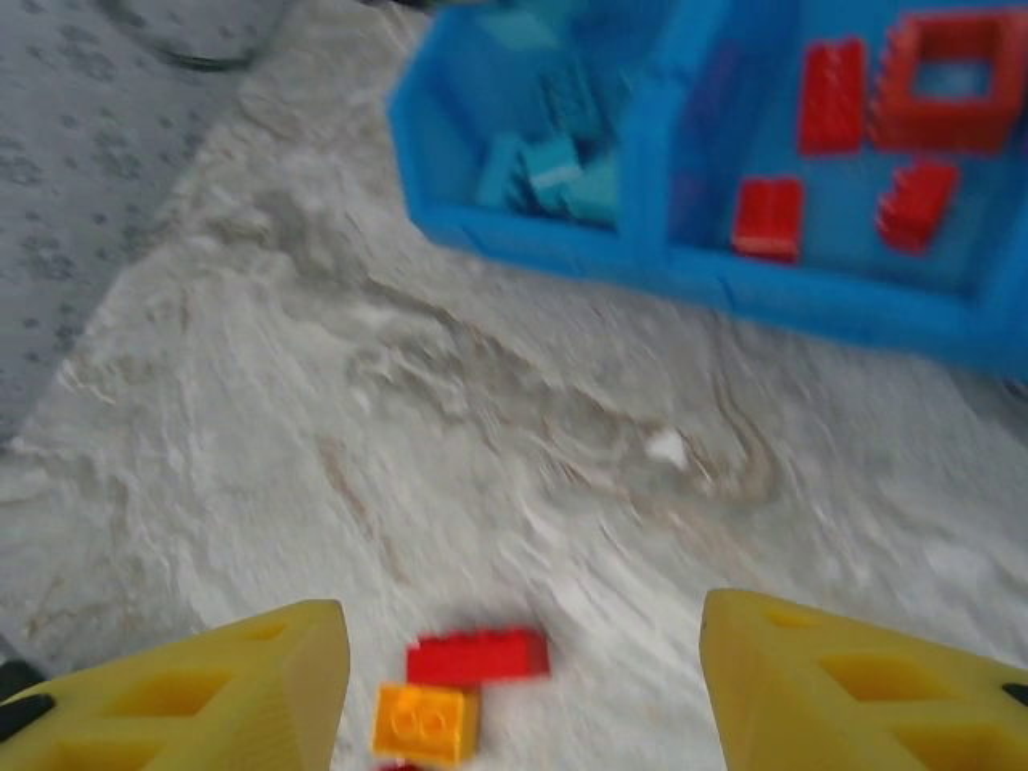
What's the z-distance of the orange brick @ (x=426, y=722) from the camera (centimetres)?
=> 30.0 centimetres
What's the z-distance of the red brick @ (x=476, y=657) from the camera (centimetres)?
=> 29.3 centimetres
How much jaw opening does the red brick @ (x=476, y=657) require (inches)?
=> 1.0 inches
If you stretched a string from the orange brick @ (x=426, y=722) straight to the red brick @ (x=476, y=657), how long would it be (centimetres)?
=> 4.3 centimetres
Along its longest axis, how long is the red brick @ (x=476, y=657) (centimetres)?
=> 6.9 centimetres
